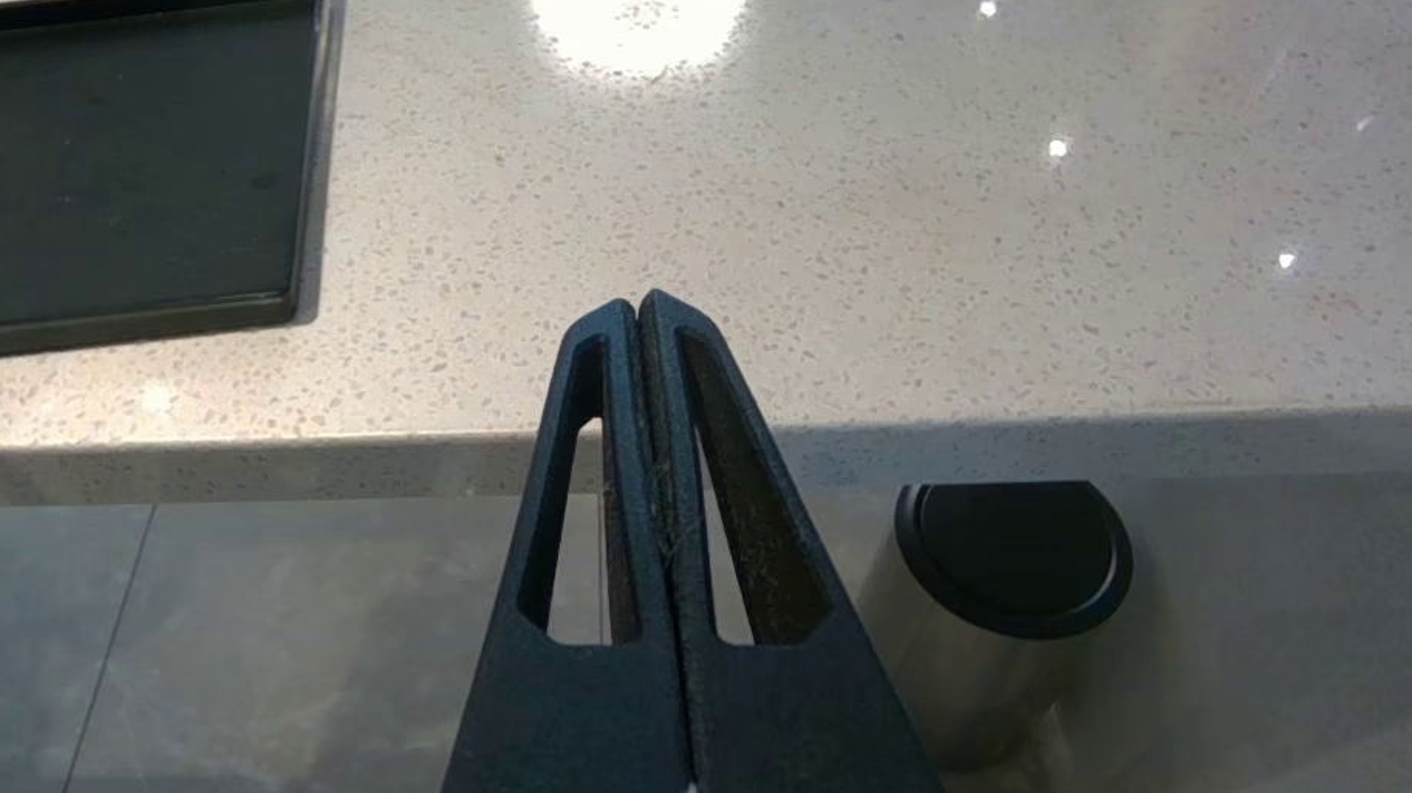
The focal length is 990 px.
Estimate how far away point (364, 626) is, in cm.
109.6
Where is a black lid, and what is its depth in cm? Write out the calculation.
Location: (1012, 546)
Edge pixels: (906, 563), (1130, 558)
Size in pixels = sqrt((1130 - 906)^2 + (563 - 558)^2) = 224 px
Physical size ≈ 18.1 cm
Depth = focal length * physical size / size in pixels = 990 * 18.1 / 224 = 80.0 cm
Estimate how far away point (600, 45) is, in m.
0.455
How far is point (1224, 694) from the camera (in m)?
0.731
